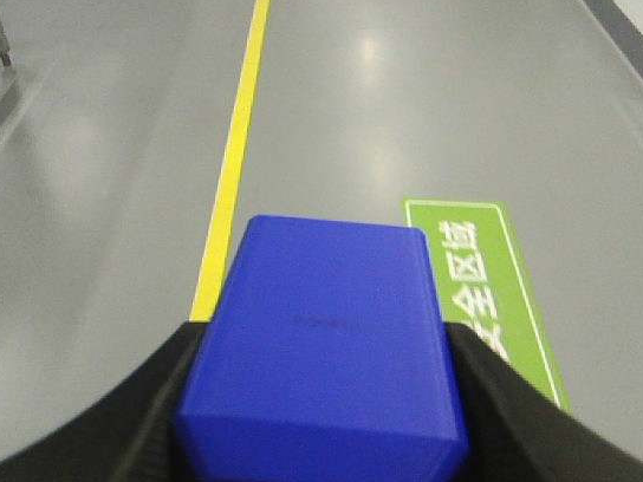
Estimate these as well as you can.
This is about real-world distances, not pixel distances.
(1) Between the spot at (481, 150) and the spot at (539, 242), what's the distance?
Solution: 0.41 meters
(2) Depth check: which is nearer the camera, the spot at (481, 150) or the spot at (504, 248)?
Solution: the spot at (504, 248)
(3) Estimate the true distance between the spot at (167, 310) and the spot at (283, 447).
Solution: 1.31 meters
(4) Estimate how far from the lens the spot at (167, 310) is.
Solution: 1.35 meters
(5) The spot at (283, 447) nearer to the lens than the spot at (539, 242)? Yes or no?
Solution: yes
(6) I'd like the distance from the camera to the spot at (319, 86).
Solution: 2.07 meters
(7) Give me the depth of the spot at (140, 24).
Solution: 2.32 meters
